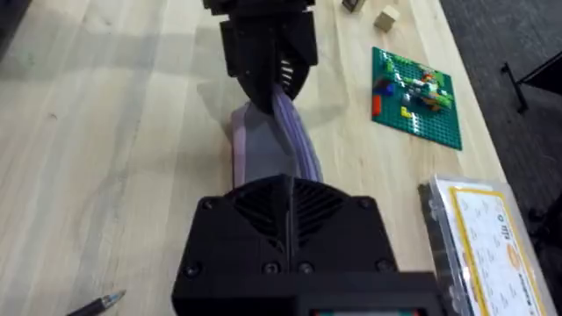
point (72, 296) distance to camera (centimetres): 28
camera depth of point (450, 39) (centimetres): 65
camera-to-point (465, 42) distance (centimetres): 236
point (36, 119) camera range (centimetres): 33
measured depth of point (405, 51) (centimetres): 59
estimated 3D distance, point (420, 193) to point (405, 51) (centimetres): 28
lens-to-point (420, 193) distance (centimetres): 44
